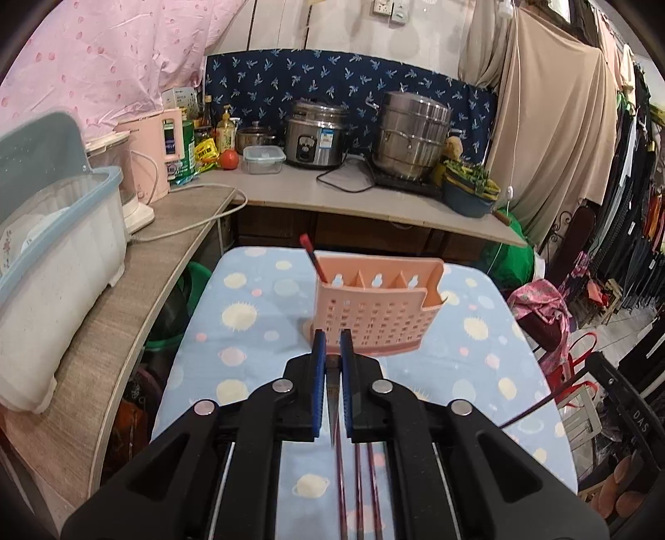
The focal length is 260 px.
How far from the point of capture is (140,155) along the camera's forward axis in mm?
428

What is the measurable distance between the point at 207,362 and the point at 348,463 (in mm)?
244

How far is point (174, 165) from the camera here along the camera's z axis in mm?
647

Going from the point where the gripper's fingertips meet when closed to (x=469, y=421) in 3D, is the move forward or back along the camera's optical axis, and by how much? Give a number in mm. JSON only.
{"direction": "back", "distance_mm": 74}

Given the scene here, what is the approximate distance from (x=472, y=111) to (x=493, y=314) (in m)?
1.008

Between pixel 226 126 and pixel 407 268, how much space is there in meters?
0.956

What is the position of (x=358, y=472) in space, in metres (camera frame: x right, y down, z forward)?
(0.032, 0.248, 0.239)

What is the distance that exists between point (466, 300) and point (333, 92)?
3.328ft

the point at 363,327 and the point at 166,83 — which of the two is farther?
the point at 166,83

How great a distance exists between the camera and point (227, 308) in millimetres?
419

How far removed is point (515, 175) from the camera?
102.3 centimetres

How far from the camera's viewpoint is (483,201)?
0.775 metres

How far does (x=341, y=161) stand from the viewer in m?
0.982

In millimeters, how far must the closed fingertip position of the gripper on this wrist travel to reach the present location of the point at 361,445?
240

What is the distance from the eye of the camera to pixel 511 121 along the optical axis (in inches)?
33.12

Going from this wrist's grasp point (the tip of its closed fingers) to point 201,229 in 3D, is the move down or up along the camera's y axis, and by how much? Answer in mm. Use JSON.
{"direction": "up", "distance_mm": 120}

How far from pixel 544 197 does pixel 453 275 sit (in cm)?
105.9

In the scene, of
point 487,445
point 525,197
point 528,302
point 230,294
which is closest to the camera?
point 487,445

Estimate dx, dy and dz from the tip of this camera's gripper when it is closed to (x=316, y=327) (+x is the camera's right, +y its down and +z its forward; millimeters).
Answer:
(-23, 46, 217)

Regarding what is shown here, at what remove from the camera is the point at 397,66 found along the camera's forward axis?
0.855 meters

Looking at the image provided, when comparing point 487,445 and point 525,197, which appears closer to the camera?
point 487,445

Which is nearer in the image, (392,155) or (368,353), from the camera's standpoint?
(368,353)

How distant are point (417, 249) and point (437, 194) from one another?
0.232 m

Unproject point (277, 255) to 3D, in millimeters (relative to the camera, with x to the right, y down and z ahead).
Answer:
(-123, -32, 557)

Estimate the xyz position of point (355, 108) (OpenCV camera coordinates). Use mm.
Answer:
(103, -744, 1011)

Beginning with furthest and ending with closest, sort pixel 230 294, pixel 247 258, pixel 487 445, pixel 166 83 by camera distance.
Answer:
pixel 166 83
pixel 247 258
pixel 230 294
pixel 487 445

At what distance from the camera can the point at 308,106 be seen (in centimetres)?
78.7
